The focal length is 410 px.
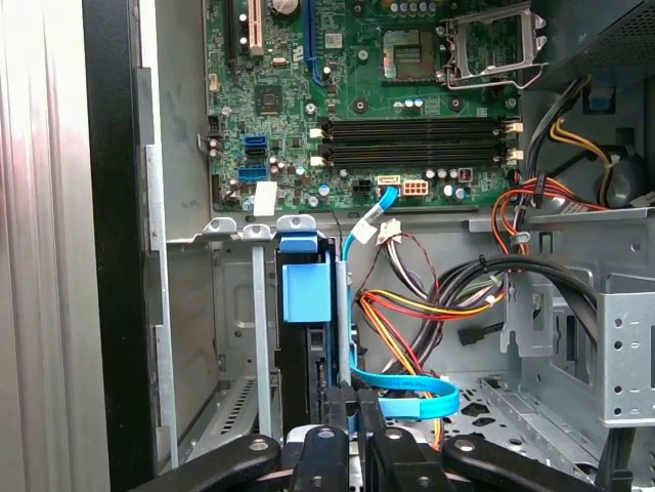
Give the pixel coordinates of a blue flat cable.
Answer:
(437, 406)

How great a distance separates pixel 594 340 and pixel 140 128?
0.248 metres

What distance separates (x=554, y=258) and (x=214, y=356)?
26.4cm

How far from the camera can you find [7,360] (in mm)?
347

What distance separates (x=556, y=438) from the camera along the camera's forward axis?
24.6cm

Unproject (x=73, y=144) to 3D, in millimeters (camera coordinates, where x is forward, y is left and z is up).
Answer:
(339, 216, 91)

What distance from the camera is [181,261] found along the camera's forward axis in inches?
10.43

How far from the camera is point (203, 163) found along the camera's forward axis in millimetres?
313

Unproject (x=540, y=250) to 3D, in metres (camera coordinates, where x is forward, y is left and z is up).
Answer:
(0.329, -0.174, 0.001)

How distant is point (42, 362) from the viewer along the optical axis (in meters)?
0.348

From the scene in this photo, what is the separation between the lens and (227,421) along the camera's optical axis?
9.81 inches

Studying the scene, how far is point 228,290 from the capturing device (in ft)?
1.121

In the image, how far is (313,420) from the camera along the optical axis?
0.625ft

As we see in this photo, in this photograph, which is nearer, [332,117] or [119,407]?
[119,407]

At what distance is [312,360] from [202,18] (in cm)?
28.4

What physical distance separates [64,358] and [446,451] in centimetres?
35.9

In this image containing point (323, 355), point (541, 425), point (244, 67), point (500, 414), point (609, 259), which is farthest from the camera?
point (244, 67)

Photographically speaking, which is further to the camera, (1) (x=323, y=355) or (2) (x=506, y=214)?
(2) (x=506, y=214)
